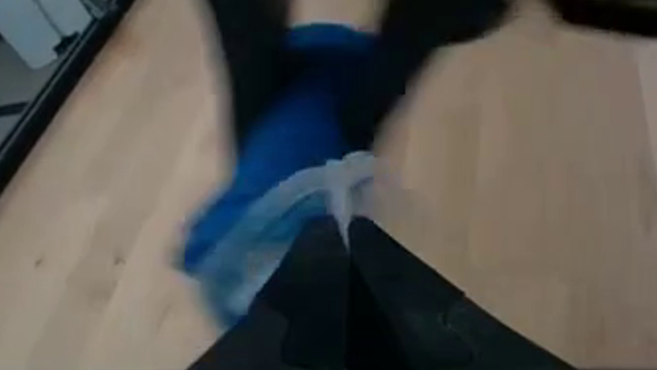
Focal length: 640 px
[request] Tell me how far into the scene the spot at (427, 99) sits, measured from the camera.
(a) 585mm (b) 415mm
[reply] b
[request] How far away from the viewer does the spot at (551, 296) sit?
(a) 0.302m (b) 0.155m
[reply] a
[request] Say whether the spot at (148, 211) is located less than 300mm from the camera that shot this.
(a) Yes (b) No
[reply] b
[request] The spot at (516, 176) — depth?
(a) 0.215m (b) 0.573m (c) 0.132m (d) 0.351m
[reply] d
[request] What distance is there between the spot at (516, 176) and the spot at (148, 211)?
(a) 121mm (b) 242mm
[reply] b
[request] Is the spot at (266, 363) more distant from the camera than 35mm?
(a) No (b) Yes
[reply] b
